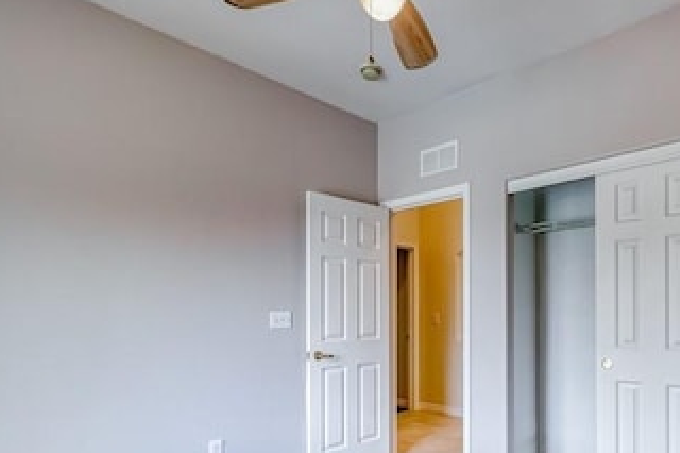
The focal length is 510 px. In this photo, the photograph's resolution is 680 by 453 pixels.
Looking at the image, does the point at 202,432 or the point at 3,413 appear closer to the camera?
the point at 3,413

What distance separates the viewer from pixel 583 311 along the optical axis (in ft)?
11.3

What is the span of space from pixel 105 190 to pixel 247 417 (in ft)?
5.14

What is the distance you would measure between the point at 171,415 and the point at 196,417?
156 millimetres

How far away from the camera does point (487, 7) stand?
2763 mm

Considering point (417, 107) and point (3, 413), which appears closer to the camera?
point (3, 413)

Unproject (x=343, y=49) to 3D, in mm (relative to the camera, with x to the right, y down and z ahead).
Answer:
(63, -1000, 3299)

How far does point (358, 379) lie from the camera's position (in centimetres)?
378

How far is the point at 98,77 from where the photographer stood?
3.10 m

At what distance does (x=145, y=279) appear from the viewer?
3035mm

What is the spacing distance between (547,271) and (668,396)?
1.46 meters

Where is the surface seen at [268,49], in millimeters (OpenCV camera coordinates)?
(-378, -1004, 3400)

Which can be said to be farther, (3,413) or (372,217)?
(372,217)

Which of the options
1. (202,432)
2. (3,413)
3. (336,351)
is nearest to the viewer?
(3,413)

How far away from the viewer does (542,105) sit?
3193 mm

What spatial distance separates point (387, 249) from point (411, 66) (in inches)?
77.6

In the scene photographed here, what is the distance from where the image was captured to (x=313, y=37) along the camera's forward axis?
10.5ft

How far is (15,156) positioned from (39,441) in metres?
1.37

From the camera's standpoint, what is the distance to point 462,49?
319 cm

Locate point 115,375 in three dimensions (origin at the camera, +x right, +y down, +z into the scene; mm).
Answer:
(-1176, 832, 2854)

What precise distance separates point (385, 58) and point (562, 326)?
2212 millimetres

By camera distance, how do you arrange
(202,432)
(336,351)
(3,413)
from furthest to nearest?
(336,351)
(202,432)
(3,413)

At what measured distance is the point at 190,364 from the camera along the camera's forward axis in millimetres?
3115
